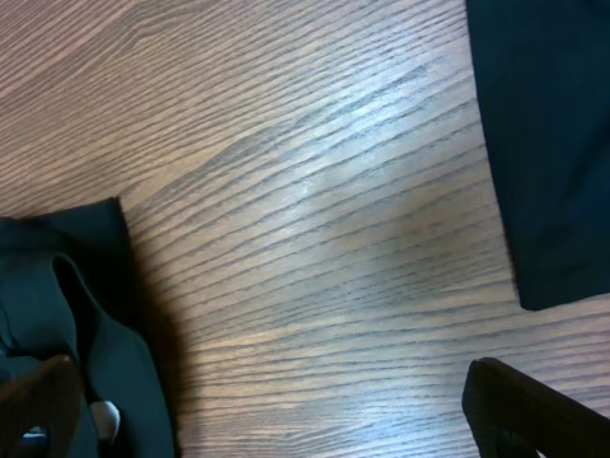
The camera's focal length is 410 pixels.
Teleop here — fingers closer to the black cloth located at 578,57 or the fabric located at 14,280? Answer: the black cloth
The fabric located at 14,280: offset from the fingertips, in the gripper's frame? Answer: left: 17.2 cm / down: 7.4 cm / forward: 16.0 cm
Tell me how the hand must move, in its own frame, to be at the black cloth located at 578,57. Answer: right: 14.3 cm / up: 6.4 cm / forward: 13.7 cm
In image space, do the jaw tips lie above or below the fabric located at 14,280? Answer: below
